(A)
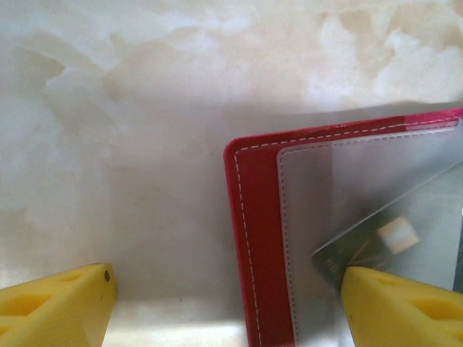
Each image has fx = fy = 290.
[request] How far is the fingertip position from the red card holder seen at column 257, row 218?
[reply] 2.3 cm.
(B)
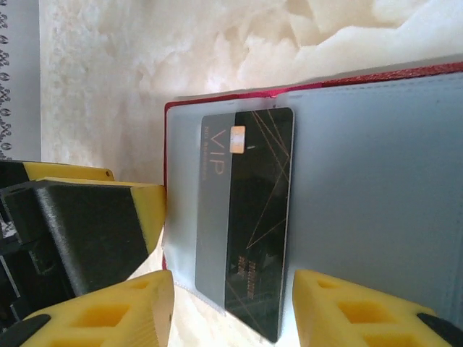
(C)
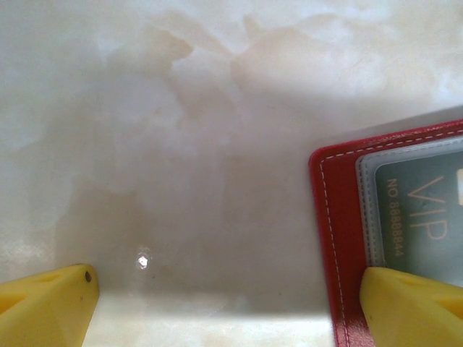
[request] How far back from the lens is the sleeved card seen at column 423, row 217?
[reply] 9.0 cm.
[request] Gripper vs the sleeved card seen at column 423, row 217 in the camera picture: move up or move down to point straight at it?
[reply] Up.
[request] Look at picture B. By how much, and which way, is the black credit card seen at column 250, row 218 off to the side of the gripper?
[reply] 0.7 cm right.
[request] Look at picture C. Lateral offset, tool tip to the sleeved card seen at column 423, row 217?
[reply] 6.2 cm right.
